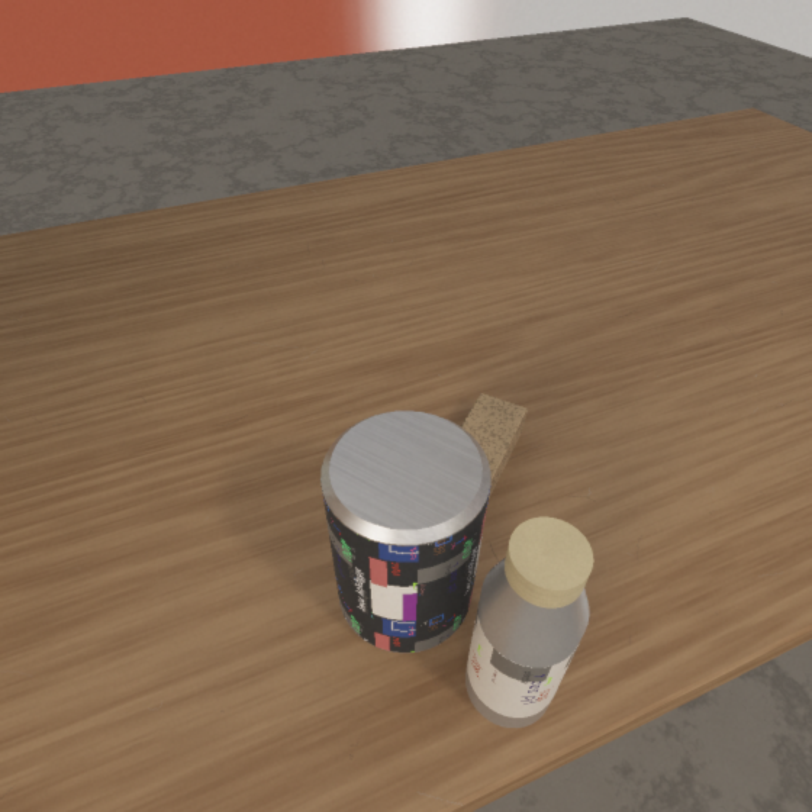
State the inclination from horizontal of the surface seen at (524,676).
90 deg
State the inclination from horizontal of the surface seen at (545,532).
0 deg
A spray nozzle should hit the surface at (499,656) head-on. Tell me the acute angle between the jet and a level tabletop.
0 deg
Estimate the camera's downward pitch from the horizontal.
45 deg
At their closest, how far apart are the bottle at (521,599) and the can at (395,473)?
1.3 centimeters
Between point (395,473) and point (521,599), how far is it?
7.2 centimeters
